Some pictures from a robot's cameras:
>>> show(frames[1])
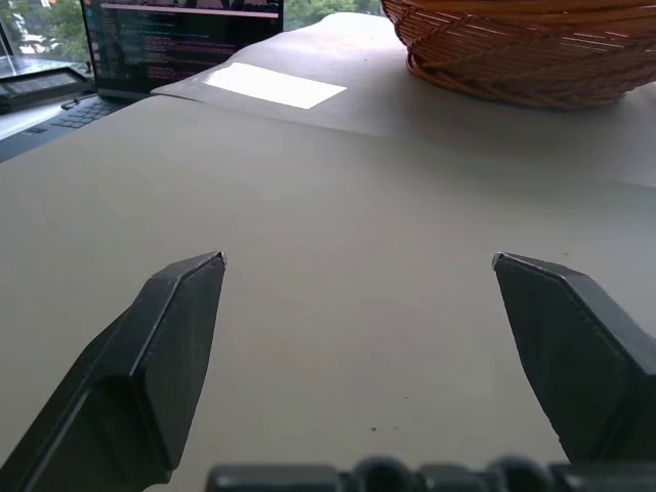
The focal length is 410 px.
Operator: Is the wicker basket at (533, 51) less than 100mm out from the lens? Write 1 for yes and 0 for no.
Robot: 0
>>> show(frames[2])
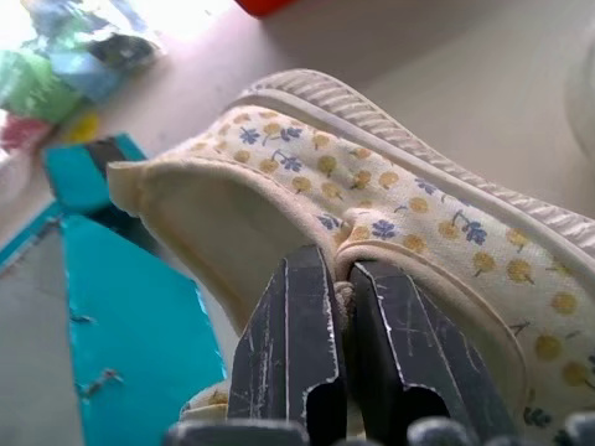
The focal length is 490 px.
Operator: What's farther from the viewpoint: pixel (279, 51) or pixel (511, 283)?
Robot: Pixel (279, 51) is the more distant one.
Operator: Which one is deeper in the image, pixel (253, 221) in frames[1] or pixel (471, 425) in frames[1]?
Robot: Farther: pixel (253, 221) in frames[1]
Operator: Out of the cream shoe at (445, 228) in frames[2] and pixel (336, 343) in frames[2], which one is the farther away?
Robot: I think the cream shoe at (445, 228) in frames[2].
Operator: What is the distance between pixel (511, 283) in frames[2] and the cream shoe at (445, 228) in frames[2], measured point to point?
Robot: Around 19mm, point to point.
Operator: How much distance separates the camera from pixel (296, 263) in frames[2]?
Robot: Depth: 92mm.
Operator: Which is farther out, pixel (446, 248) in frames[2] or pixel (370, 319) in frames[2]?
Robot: That's pixel (446, 248) in frames[2].
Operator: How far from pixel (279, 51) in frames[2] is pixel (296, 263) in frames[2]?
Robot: Straight line: 288mm.
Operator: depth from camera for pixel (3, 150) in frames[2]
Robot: Depth: 484mm.
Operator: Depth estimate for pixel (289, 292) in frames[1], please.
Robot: Roughly 153mm.
